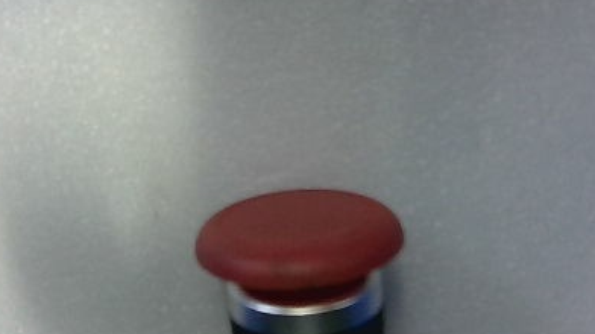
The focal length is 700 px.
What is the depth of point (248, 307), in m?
0.13
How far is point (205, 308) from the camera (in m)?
0.15
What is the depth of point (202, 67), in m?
0.15
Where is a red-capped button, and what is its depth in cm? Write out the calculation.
Pixel: (301, 240)
Edge pixels: (198, 241), (402, 241)
Apparent size = 402 - 198 = 204 px
True size: about 3.7 cm
Depth = focal length * true size / apparent size = 700 * 3.7 / 204 = 12.7 cm
